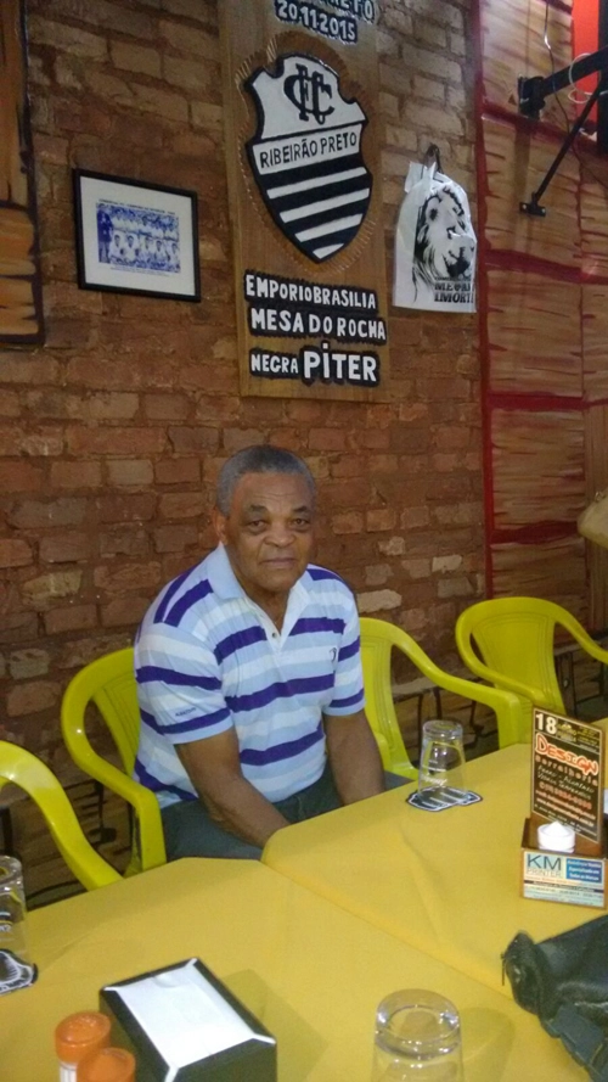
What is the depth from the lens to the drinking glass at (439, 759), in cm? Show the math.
Opposite edges: (442, 720), (441, 787)
True span across the line of sight: about 13.2 cm
Span in pixels = sqrt((442 - 441)^2 + (787 - 720)^2) = 67 px
Focal length: about 840 px
Distance = focal length * true span / span in pixels = 840 * 13.2 / 67 = 165.5 cm
